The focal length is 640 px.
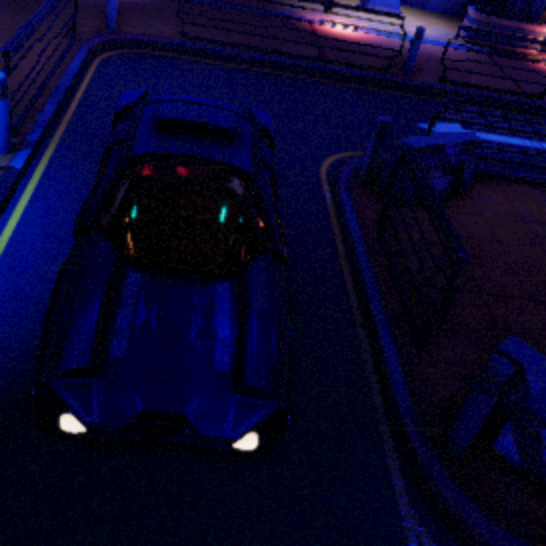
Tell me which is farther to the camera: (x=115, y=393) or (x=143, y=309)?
(x=143, y=309)

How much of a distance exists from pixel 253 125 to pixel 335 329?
8.22 ft

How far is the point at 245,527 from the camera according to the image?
5.01 metres

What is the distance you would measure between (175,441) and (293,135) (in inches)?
304

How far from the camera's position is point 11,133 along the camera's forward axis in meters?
9.10

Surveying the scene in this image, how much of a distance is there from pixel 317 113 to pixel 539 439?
8.62m

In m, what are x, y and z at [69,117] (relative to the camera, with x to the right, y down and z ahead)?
(-3.39, -2.53, 10.54)

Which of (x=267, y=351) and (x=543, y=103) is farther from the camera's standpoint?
(x=543, y=103)

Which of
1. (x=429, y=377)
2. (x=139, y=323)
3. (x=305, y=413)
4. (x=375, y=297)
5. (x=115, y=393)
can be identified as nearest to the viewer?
(x=115, y=393)

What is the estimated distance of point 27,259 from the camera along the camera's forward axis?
23.8ft

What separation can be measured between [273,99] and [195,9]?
5.29 metres

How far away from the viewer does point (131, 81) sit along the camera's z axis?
12.4 metres

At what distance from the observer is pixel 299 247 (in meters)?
8.64

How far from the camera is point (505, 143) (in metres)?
13.5

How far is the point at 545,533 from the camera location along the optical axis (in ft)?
17.6

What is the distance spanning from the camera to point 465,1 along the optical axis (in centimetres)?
2179

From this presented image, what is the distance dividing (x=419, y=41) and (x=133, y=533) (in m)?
13.1

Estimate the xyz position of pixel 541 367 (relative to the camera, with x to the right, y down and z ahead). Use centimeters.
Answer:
(234, 85, 574)

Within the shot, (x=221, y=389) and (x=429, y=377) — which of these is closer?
(x=221, y=389)

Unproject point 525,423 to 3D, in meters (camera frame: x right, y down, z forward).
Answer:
(2.23, 1.36, 5.78)

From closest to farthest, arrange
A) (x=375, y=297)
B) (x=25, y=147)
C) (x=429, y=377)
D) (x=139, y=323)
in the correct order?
1. (x=139, y=323)
2. (x=429, y=377)
3. (x=375, y=297)
4. (x=25, y=147)

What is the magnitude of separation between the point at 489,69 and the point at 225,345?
14720 mm

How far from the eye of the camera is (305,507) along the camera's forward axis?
5.29m
